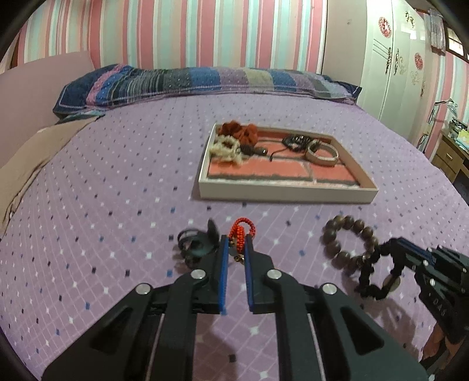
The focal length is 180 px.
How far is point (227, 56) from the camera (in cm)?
126.7
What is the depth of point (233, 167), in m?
0.346
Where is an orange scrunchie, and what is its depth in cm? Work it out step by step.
Position in the image: (246, 134)
Edges: (220, 129), (257, 136)
Span in pixels = √((257 - 220)² + (136 - 129)²) = 38 px
Actual span ≈ 8.5 cm
Depth = focal length × actual span / span in pixels = 180 × 8.5 / 38 = 40.3 cm
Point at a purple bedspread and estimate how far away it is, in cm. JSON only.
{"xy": [91, 230], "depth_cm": 20.7}
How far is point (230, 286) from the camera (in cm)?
17.4
